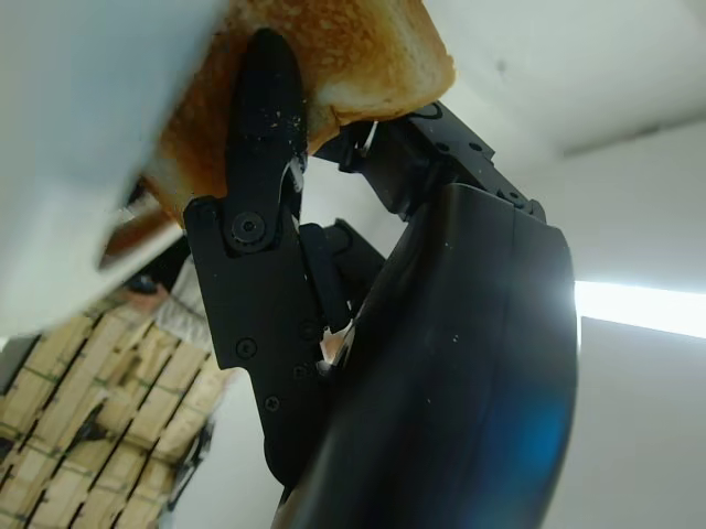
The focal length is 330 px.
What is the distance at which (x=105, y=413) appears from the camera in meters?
2.777

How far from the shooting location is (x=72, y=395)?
2658 millimetres

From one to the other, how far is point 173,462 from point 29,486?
105.5cm

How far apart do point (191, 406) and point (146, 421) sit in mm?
379

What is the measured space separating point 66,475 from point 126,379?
0.814 m

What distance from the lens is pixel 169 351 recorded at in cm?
306.8

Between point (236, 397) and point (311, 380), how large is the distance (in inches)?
139.51

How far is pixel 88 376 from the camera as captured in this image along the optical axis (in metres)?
2.728

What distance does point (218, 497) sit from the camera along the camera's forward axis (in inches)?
113.00

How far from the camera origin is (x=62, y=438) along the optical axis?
260.3 cm

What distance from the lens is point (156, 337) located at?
3.024 meters

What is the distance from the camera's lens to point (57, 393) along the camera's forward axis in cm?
261.4

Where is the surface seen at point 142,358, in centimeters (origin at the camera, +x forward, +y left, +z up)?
(296.2, 177.6, -89.6)

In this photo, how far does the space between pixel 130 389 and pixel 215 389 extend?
72.5 centimetres

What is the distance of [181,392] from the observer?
3.093 m

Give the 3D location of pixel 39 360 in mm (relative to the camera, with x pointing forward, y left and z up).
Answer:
(2560, 2377, -804)

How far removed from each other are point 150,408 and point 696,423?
3.553 m

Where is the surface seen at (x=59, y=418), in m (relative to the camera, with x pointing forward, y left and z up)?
(2.604, 2.262, -1.280)
